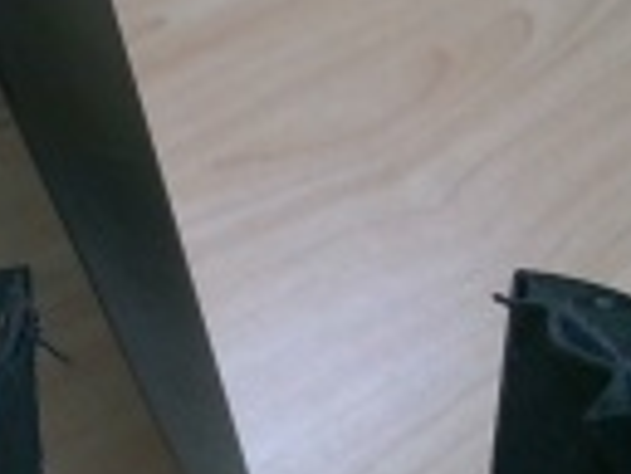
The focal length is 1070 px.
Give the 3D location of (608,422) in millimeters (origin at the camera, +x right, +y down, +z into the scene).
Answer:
(23, 15, 87)

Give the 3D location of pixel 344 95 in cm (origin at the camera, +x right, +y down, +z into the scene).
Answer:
(0.8, -4.5, 35.0)

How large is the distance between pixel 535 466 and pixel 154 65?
0.258 meters

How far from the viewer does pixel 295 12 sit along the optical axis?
368 millimetres

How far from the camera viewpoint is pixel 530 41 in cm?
38.8

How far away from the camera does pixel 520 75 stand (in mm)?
376

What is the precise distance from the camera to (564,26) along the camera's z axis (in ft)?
1.303

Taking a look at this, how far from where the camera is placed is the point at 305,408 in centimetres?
27.7

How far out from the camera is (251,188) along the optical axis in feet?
1.040

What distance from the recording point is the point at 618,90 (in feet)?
1.259

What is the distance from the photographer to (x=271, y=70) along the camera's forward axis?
1.142 feet

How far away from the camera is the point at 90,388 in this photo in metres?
0.263

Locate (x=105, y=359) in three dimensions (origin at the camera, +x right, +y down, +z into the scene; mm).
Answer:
(-55, 32, 269)
